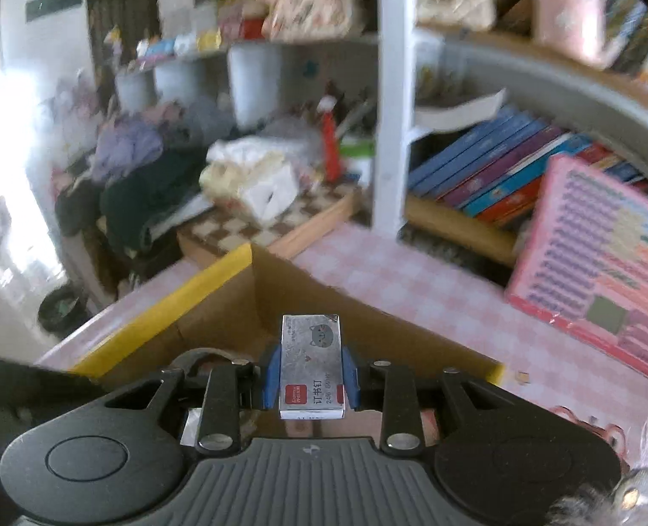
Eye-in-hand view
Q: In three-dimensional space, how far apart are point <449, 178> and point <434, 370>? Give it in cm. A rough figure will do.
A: Around 36 centimetres
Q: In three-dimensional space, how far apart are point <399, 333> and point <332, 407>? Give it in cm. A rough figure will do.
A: Around 12 centimetres
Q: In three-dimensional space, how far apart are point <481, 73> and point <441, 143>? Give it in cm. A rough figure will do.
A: Around 21 centimetres
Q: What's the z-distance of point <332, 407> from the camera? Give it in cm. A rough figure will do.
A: Around 12 centimetres
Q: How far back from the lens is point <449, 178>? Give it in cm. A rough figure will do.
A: Around 48 centimetres
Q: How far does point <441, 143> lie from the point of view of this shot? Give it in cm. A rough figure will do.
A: Around 48 centimetres
